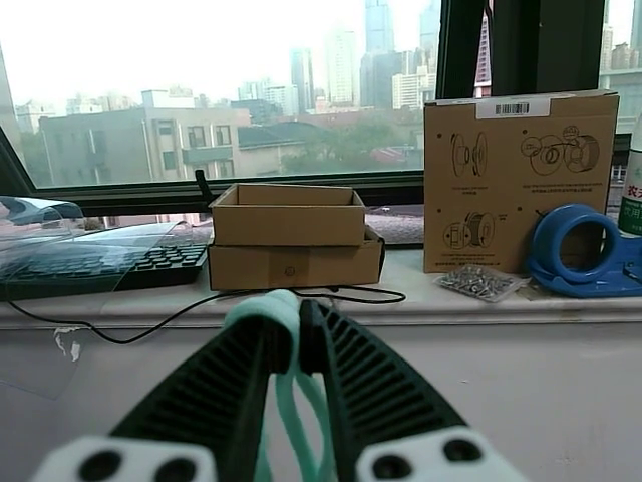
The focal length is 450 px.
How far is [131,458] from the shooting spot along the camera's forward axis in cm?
7.3

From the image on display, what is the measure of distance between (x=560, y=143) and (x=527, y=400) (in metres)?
0.287

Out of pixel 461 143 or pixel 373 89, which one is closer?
pixel 461 143

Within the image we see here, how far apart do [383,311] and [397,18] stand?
55.8cm

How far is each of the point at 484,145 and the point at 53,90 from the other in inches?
30.80

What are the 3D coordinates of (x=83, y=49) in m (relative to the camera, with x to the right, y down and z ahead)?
(-0.427, -0.333, 0.832)

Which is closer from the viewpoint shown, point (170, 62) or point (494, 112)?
point (494, 112)

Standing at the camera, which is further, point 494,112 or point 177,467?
point 494,112

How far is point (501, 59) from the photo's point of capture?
2.295ft

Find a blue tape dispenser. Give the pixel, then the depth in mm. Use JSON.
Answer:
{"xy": [582, 252], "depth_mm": 548}

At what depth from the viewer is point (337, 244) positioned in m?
0.547

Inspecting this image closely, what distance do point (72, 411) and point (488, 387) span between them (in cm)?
44.8

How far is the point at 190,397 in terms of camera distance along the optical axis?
9.3 cm

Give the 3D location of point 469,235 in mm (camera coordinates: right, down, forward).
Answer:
(191, 4, 574)

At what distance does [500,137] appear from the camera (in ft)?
1.753

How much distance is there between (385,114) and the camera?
87.2 cm

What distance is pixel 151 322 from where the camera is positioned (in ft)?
1.726

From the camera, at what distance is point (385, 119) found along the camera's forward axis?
875 mm
